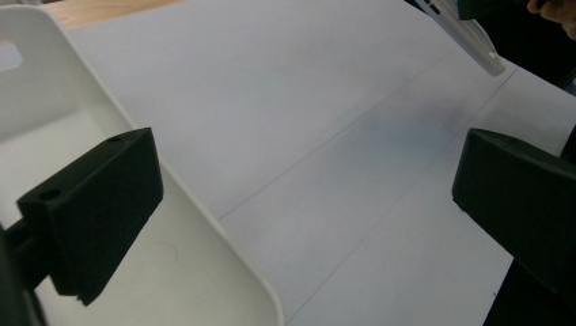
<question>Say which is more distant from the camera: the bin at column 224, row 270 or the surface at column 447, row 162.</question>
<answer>surface at column 447, row 162</answer>
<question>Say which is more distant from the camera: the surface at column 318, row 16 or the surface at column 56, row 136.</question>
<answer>surface at column 318, row 16</answer>
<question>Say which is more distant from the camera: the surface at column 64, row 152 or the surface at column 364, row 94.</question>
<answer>surface at column 364, row 94</answer>
